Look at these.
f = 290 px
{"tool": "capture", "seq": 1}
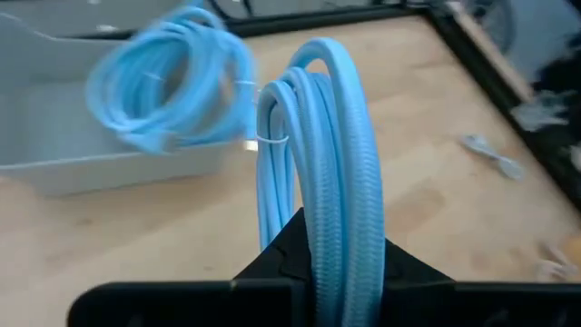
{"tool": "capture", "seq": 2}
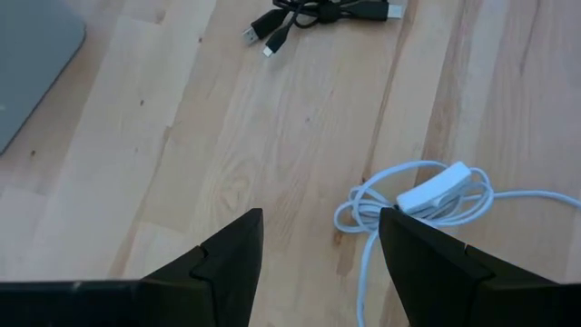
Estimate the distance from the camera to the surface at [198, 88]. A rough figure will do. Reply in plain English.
From the viewpoint of this photo, the surface at [198, 88] is 11 inches away.
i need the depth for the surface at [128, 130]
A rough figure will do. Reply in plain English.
Along the camera's viewing axis, the surface at [128, 130] is 11 inches out.
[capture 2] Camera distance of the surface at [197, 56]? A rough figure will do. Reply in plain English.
The surface at [197, 56] lies at roughly 11 inches from the camera.
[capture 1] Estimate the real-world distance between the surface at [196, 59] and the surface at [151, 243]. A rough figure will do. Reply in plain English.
From the surface at [196, 59] to the surface at [151, 243] it is 7 inches.
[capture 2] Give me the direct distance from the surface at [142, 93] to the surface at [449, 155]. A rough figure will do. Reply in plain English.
The estimated distance from the surface at [449, 155] to the surface at [142, 93] is 12 inches.
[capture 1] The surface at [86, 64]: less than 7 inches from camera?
No.
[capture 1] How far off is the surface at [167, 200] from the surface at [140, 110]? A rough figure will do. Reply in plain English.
The segment joining the surface at [140, 110] and the surface at [167, 200] has a length of 4 inches.
